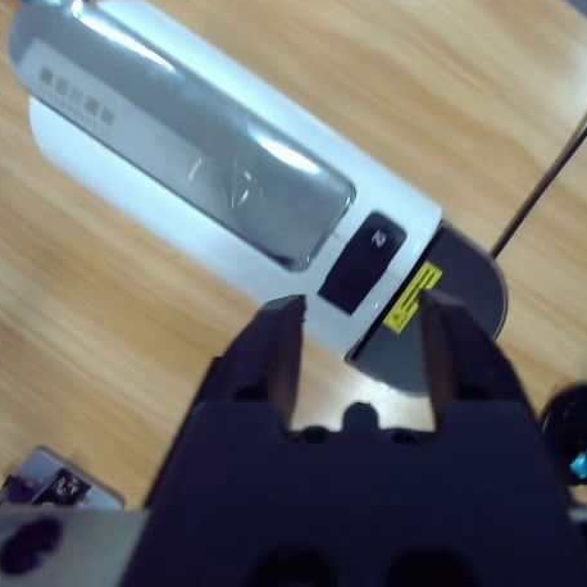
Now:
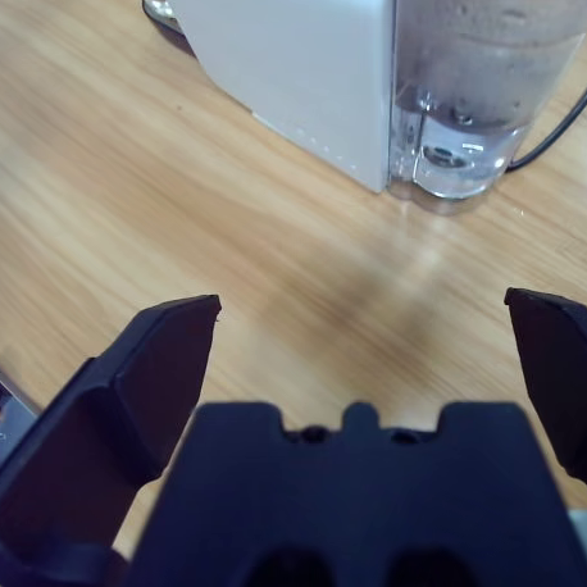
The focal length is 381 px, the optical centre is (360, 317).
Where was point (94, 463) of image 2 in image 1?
on the gripper
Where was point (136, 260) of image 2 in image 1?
[162, 385]
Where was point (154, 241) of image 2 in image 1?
[173, 370]
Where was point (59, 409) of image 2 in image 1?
on the gripper
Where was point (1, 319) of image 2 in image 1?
[65, 430]
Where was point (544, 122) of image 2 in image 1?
hidden
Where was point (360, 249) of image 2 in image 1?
[326, 374]
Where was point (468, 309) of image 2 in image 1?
[398, 415]
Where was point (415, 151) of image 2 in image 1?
hidden
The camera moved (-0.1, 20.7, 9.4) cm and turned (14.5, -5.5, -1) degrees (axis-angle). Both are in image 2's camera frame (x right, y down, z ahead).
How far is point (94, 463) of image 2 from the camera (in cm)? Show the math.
In image 1: it moves with the camera, so can't triangulate
Estimated depth ~ 7.3 cm
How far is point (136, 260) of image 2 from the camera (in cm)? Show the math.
In image 1: (162, 385)
Lens distortion: small
With the camera's turn undone = (162, 385) rotated by (-14.5, 5.5, 1) degrees = (191, 482)
Disparity in y = 482 - 260 = 222 px
Pixels from centre = 482 - 317 = 165 px
Depth = (focal length * move down - pixels from centre * move ahead) / disparity = (381 * 20.7 - 165 * 9.4) / 222 = (7886.7 - 1551) / 222 = 6335.7 / 222 = 28.5 cm
